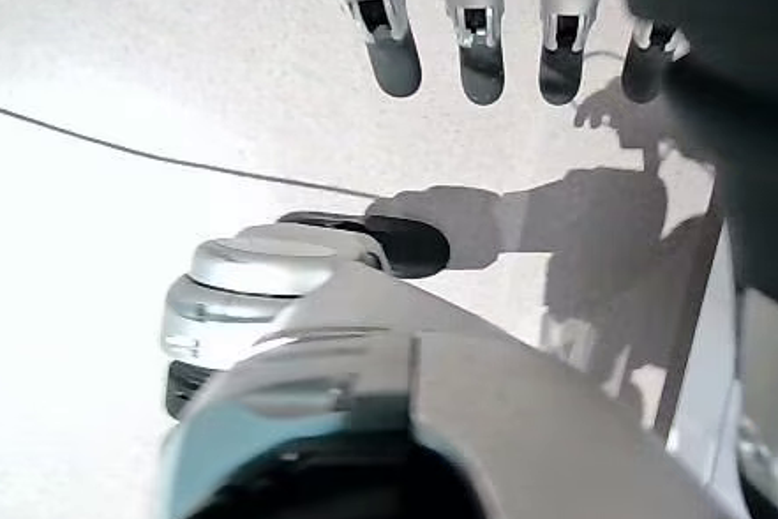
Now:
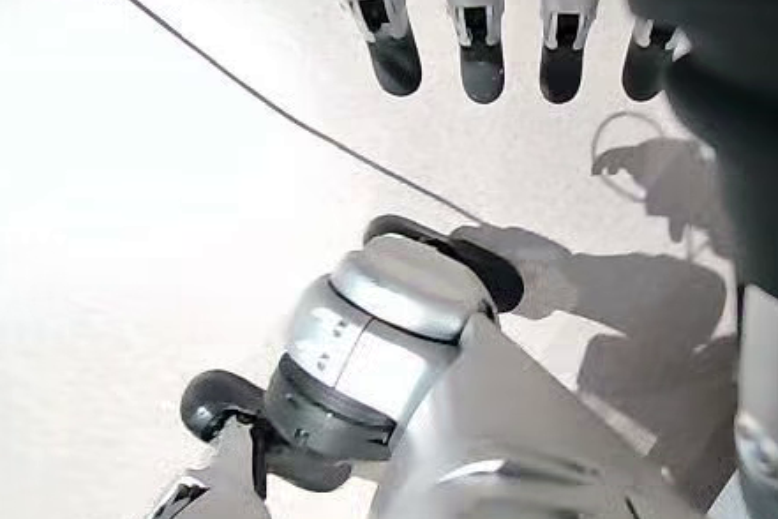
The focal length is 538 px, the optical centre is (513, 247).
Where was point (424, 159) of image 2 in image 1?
[309, 155]
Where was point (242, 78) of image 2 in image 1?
[91, 138]
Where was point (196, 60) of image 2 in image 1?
[37, 137]
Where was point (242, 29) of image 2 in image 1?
[70, 89]
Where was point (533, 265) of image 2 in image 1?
[457, 218]
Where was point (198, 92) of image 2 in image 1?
[53, 168]
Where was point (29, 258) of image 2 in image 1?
out of view
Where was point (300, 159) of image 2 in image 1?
[184, 197]
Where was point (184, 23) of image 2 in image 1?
[10, 105]
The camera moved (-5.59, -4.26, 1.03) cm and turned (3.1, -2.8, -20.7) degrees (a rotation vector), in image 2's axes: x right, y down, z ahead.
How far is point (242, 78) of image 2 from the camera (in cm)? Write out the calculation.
Same point in image 1: (91, 138)
Lens distortion: too large to triangulate
Estimated depth: about 58.4 cm
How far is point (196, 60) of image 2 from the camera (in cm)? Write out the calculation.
Same point in image 1: (37, 137)
Lens distortion: too large to triangulate
Estimated depth: about 57.2 cm
